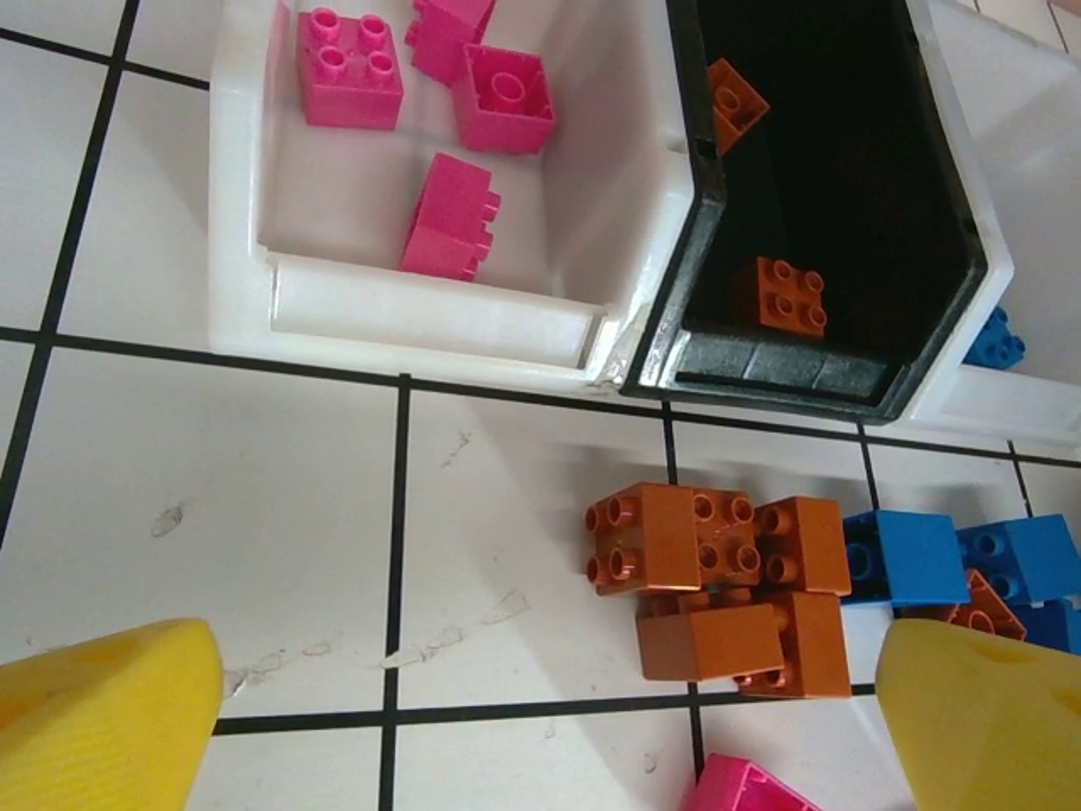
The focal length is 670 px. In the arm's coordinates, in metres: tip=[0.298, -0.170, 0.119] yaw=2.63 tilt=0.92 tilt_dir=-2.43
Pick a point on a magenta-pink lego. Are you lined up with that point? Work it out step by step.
Magenta-pink lego: at (347, 58)
Going straight down, the gripper lands at: (385, 667)
Error right in the picture ≈ -0.035 m
Error up in the picture ≈ 0.193 m
Picture right, in the arm's axes = (cos(yaw), sin(yaw)) = (cos(2.63), sin(2.63)) = (-0.872, 0.490)
Picture up, in the arm's axes = (-sin(yaw), cos(yaw)) = (-0.490, -0.872)
Move = error right · picture right + error up · picture up = -0.035 · (-0.872, 0.490) + 0.193 · (-0.490, -0.872) = (-0.064, -0.185) m
Target = tip + move = (0.298, -0.170) + (-0.064, -0.185) = (0.234, -0.355) m
Length of the move = √((-0.064)² + (-0.185)²) = 0.196 m
Lined up (within 0.02 m)? 0.196 ≥ 0.02, so no
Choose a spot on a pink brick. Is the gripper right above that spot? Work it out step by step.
Pink brick: at (504, 114)
Going straight down, the gripper lands at: (385, 667)
Error right in the picture ≈ 0.023 m
Error up in the picture ≈ 0.192 m
Picture right, in the arm's axes = (cos(yaw), sin(yaw)) = (cos(2.63), sin(2.63)) = (-0.872, 0.490)
Picture up, in the arm's axes = (-sin(yaw), cos(yaw)) = (-0.490, -0.872)
Move = error right · picture right + error up · picture up = 0.023 · (-0.872, 0.490) + 0.192 · (-0.490, -0.872) = (-0.114, -0.156) m
Target = tip + move = (0.298, -0.170) + (-0.114, -0.156) = (0.184, -0.326) m
Length of the move = √((-0.114)² + (-0.156)²) = 0.193 m
Lined up (within 0.02 m)? 0.193 ≥ 0.02, so no
